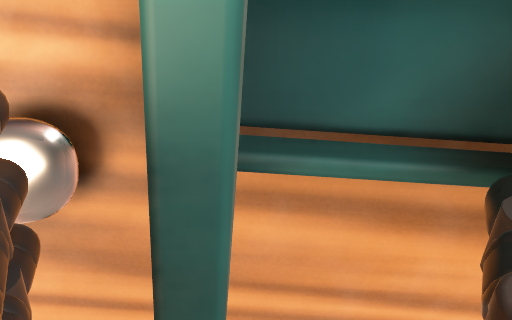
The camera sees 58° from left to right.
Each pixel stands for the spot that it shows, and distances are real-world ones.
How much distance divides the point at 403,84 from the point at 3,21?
5.66 inches

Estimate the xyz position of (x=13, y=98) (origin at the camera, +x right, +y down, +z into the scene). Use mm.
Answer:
(-95, -24, 182)

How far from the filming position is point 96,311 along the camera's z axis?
0.784 ft

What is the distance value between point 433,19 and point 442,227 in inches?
4.04

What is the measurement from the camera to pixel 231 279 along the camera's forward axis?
228mm

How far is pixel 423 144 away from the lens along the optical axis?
191 millimetres

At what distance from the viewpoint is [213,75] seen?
0.073 metres

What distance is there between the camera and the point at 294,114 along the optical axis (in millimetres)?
165

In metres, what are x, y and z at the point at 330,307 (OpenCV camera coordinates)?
(0.038, 0.075, 0.237)

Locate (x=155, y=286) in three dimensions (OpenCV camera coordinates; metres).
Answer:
(-0.021, 0.026, 0.096)

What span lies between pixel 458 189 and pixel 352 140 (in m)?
0.054

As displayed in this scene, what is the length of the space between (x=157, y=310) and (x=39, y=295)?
0.540ft

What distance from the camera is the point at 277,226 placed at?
0.696ft

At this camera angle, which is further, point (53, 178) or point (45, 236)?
point (45, 236)

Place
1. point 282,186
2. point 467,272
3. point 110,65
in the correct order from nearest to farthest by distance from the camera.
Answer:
point 110,65
point 282,186
point 467,272

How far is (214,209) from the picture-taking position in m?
0.085

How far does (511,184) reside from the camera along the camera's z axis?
0.423ft

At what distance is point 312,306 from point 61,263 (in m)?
0.125

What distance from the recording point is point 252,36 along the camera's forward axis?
0.498 feet

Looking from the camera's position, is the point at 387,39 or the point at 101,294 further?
the point at 101,294

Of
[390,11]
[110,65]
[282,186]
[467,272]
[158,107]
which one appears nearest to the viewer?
[158,107]

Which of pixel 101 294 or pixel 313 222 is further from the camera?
pixel 101 294

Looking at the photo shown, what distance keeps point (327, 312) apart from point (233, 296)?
0.049 meters
